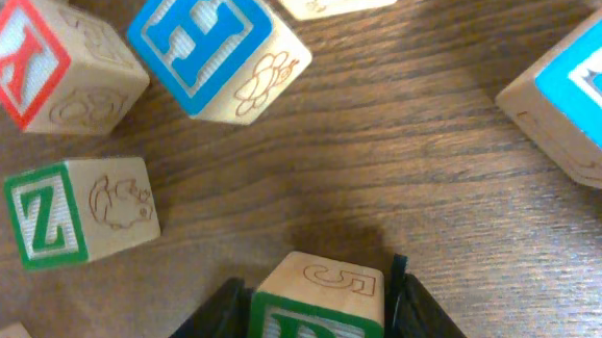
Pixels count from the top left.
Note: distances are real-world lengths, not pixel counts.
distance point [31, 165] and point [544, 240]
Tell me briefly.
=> Somewhere around 19.4 cm.
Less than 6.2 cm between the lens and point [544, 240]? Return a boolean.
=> false
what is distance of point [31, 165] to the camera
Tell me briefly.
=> 14.7 cm or so.
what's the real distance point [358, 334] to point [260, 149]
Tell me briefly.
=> approx 6.6 cm
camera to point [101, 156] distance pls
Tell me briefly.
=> Looks like 13.4 cm.
